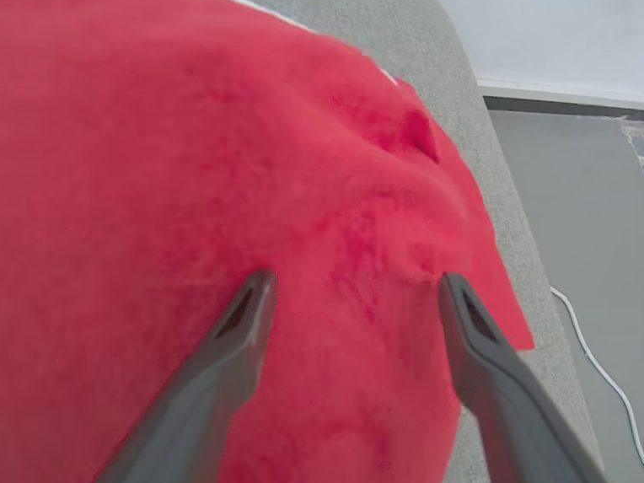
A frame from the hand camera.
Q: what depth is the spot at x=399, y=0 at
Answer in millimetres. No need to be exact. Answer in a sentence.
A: The spot at x=399, y=0 lies at roughly 281 millimeters from the camera.
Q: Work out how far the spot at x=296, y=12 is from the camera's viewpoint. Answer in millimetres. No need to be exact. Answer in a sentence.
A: The spot at x=296, y=12 appears at a camera distance of 252 millimeters.
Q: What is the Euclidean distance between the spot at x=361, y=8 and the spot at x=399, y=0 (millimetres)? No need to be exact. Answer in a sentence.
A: The direct distance between the spot at x=361, y=8 and the spot at x=399, y=0 works out to 33 millimeters.
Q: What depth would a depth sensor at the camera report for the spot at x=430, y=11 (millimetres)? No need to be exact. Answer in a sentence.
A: The depth of the spot at x=430, y=11 is 286 millimeters.
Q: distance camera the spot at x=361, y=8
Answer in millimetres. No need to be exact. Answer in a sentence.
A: In this image, the depth of the spot at x=361, y=8 is roughly 269 millimeters.
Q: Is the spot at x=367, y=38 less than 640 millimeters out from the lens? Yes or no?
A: yes
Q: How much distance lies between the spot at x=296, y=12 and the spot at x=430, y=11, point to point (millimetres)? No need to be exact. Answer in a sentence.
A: The straight-line distance between the spot at x=296, y=12 and the spot at x=430, y=11 is 99 millimeters.
